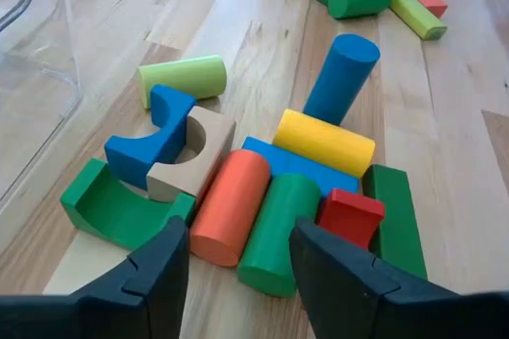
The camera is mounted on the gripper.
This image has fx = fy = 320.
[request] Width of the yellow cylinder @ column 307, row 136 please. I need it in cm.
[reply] I'd estimate 2.6cm.
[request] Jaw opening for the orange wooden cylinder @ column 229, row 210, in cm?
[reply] 2.7cm
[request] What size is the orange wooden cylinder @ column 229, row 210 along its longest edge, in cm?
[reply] I'd say 6.2cm.
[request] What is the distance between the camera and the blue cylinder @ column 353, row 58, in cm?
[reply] Close to 18.8cm.
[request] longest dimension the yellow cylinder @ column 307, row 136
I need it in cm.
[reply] It measures roughly 6.1cm.
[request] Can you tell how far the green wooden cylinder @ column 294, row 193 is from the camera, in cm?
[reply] Looks like 16.5cm.
